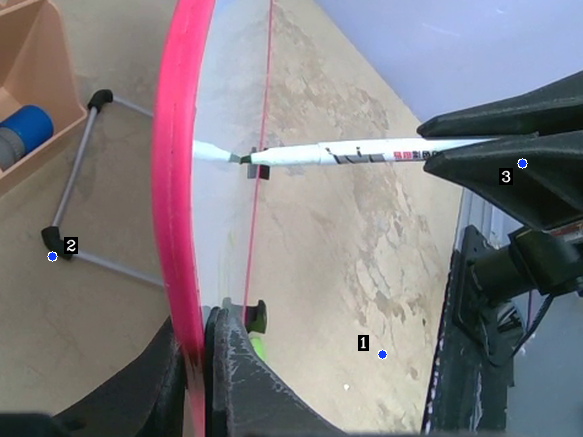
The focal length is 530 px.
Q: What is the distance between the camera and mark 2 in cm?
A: 33 centimeters from the camera.
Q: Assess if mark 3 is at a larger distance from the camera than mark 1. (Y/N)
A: N
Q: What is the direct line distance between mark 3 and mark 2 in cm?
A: Looks like 27 centimeters.
